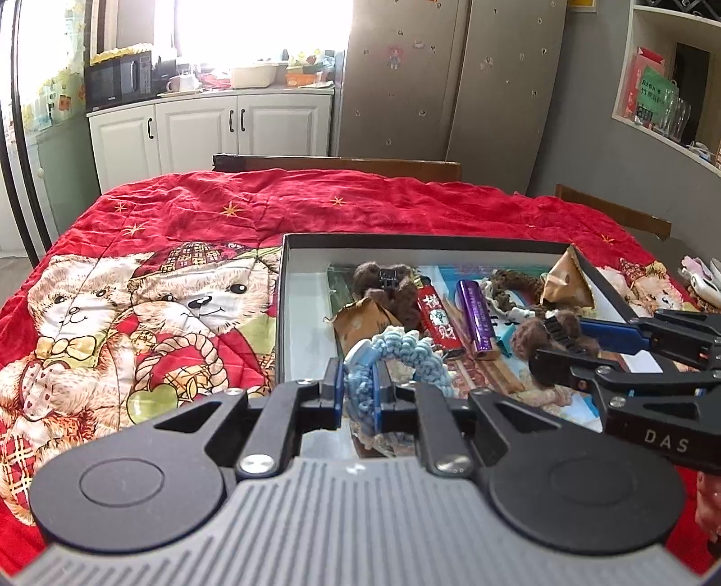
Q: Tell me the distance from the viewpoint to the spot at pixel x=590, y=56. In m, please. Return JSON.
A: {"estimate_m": 0.901}
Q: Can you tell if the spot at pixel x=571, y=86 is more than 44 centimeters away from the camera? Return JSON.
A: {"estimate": true}
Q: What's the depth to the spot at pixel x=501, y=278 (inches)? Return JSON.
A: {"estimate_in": 11.4}
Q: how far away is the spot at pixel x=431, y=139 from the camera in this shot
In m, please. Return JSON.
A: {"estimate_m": 1.242}
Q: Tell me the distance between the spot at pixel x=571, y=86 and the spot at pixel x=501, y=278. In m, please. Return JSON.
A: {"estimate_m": 1.431}
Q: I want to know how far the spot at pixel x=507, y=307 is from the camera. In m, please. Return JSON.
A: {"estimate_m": 0.265}
